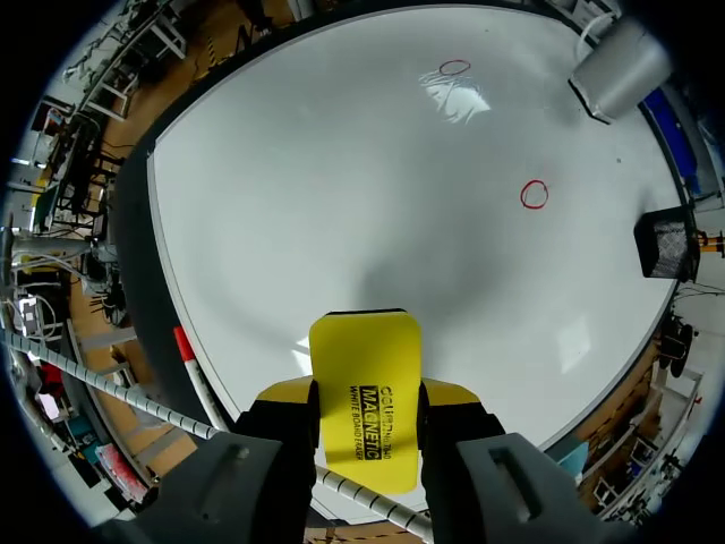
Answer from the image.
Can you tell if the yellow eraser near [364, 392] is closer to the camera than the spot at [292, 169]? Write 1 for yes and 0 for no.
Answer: 1
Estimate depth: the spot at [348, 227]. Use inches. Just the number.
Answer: 7
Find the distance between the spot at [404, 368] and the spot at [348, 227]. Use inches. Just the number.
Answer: 5
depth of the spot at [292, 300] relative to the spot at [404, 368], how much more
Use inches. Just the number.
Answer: 4
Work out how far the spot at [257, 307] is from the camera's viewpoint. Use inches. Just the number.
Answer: 7
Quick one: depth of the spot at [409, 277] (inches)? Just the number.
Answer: 7
